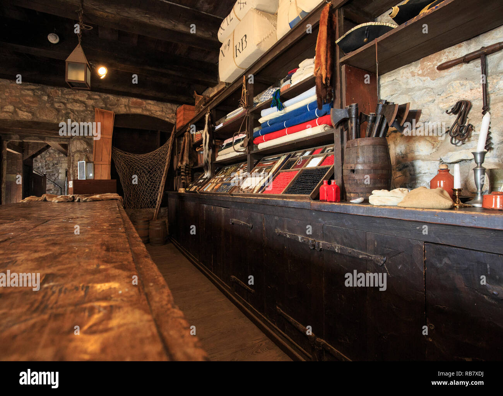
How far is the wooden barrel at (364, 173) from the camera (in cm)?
147.6
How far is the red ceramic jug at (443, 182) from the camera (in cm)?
126.9
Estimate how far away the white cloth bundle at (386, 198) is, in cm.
128.1
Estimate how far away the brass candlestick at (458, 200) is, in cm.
113.8
